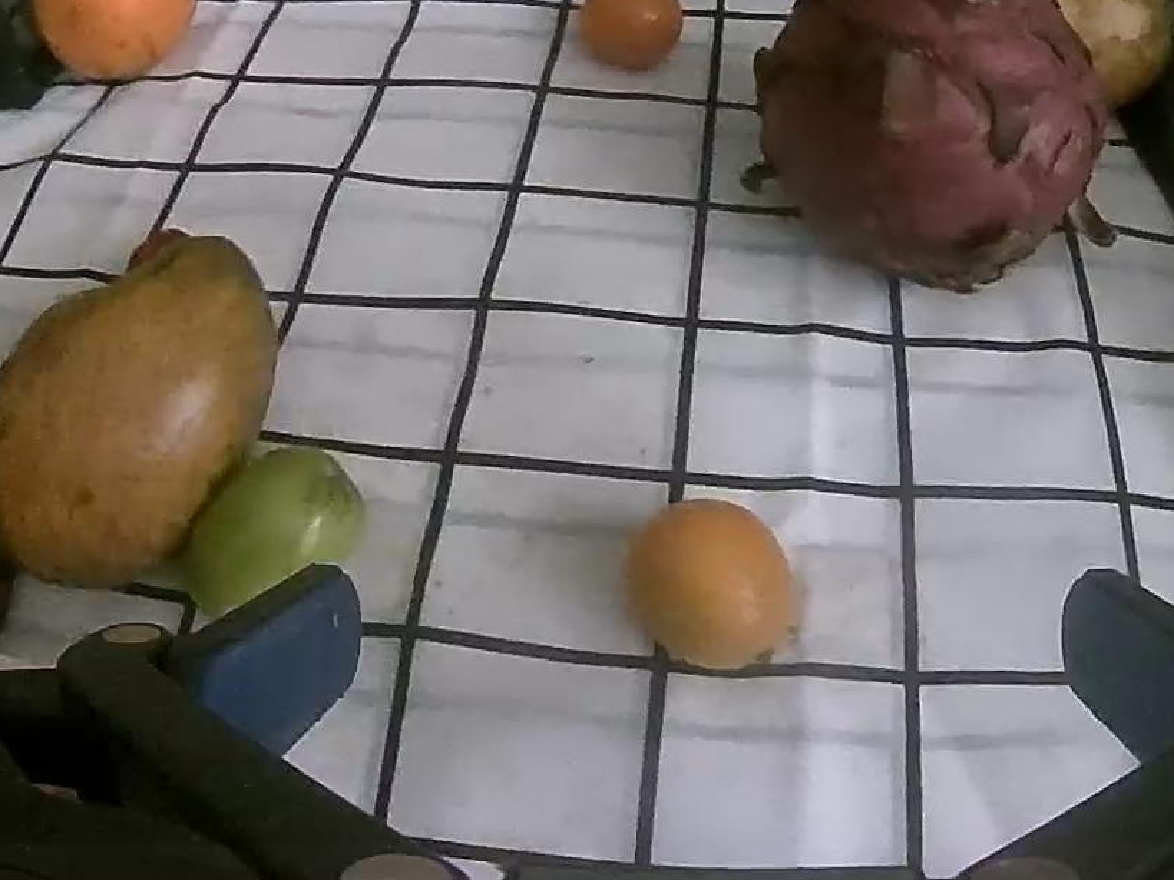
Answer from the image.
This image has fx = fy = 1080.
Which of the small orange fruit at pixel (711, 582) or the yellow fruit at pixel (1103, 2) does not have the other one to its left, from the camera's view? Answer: The small orange fruit
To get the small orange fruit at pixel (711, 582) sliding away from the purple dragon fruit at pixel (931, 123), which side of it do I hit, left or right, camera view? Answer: Right
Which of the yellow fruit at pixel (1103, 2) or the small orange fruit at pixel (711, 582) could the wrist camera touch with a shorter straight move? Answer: The small orange fruit
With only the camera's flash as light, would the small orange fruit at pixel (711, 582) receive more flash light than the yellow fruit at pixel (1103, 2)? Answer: Yes
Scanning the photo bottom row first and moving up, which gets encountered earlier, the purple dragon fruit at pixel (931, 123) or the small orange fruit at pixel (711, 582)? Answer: The small orange fruit
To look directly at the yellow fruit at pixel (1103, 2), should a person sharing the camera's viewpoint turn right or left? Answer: Right
